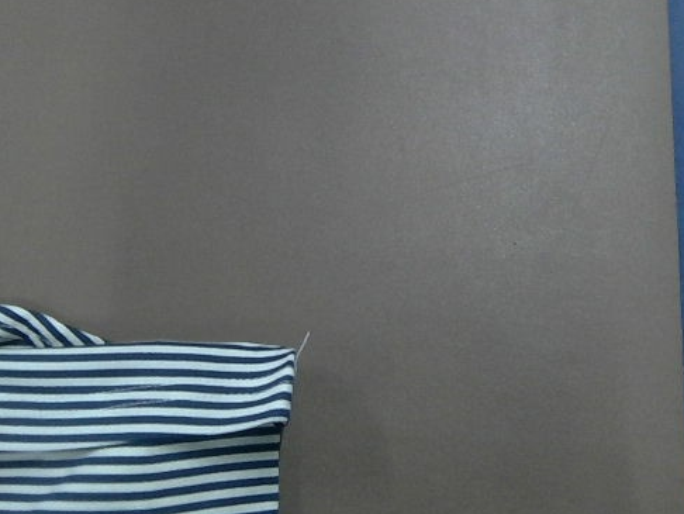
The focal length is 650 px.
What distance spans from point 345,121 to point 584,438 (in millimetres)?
175

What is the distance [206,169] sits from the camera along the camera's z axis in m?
0.306

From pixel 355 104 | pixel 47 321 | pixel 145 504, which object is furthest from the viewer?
pixel 355 104

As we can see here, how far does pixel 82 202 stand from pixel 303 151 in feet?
0.344

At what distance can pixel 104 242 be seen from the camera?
29.9 cm

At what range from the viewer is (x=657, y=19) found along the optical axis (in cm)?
31.2

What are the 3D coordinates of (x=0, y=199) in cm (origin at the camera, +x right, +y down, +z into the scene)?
(-15.9, -2.7, 30.8)

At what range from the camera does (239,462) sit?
0.263m

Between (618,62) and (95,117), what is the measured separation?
253 mm

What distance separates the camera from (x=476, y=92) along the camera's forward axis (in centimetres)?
30.8

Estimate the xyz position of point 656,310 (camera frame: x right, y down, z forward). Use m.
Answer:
(0.135, 0.023, 0.275)

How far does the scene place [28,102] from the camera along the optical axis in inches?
12.61

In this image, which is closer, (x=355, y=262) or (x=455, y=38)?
(x=355, y=262)

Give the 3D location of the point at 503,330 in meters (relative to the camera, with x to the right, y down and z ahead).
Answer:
(0.069, 0.031, 0.277)

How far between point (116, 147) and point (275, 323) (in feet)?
0.379

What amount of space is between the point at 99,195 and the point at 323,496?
16.9 cm

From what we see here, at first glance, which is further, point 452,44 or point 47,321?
point 452,44

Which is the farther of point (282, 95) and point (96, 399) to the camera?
point (282, 95)

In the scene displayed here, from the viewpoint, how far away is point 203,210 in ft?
0.985

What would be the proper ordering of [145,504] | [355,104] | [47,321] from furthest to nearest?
[355,104] > [47,321] > [145,504]

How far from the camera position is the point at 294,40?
0.321 m

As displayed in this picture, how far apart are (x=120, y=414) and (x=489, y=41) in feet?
0.780

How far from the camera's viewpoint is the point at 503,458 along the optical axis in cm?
26.3
